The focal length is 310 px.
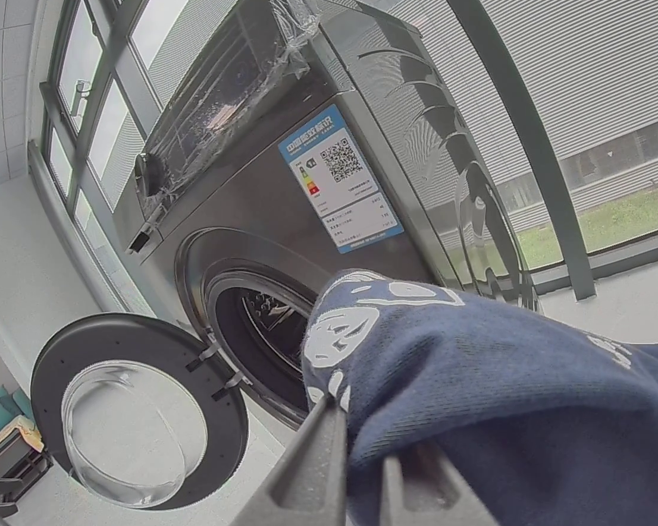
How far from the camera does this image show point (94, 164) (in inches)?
89.04

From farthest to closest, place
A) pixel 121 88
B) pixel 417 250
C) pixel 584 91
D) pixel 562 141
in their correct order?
1. pixel 121 88
2. pixel 562 141
3. pixel 584 91
4. pixel 417 250

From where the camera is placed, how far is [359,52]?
0.775 ft

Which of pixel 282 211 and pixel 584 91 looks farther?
pixel 584 91

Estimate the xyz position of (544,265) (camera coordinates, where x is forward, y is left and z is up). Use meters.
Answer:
(0.892, -0.716, -0.022)

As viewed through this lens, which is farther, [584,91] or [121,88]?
[121,88]

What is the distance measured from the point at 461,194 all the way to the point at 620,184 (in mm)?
794

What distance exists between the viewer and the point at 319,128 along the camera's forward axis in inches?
8.66

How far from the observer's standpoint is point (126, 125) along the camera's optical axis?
1.69 metres

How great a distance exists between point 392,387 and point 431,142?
293mm

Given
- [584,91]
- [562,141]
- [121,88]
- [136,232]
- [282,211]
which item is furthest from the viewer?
[121,88]

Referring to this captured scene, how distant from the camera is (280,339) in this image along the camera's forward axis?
2.151 feet

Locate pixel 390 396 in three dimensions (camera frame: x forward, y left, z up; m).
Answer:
(0.078, -0.016, -0.036)

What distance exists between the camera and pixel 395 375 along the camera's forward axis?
79 mm

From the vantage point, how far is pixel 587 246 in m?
0.80

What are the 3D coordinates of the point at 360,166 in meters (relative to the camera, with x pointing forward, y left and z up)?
(0.220, -0.023, 0.071)

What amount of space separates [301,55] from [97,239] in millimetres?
3693

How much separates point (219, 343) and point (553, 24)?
1.12 metres

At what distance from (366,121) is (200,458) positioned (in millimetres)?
683

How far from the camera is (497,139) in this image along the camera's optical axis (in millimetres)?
772

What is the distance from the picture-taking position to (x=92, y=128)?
194.2 cm

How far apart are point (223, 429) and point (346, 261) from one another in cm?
50.5

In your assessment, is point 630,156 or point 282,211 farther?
point 630,156
